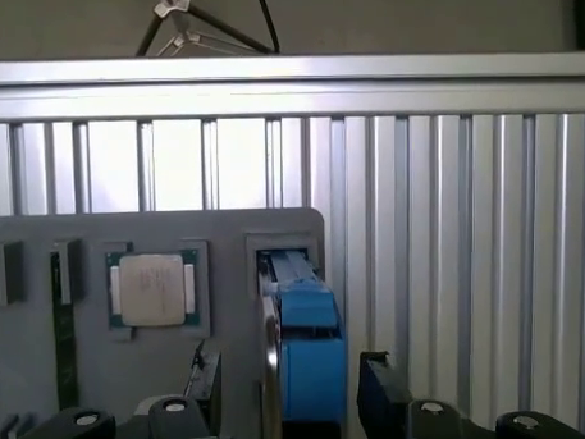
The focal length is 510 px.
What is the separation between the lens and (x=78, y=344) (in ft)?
0.981

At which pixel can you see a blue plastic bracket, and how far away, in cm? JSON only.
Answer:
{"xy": [311, 346], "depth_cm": 16.4}

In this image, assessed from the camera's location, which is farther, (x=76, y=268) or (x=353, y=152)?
(x=353, y=152)

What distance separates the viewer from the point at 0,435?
0.285 m

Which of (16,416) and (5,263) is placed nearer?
(5,263)

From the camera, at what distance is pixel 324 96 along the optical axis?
31.9 centimetres

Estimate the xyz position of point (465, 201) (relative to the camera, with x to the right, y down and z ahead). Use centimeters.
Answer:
(11.0, -1.2, 33.4)

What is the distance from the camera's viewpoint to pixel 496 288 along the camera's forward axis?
1.102 ft

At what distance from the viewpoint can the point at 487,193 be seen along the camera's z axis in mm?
334

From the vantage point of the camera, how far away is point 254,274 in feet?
0.995

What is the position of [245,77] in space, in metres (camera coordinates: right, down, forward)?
(-0.030, -0.088, 0.313)

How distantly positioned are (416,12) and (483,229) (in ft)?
2.850

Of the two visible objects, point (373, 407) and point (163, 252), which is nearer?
point (373, 407)

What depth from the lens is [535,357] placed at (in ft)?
1.113

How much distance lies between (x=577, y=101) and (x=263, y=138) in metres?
0.205

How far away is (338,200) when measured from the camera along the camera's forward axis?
1.063 ft

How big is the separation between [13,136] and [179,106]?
0.106 m

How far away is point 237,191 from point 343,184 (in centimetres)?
6.7
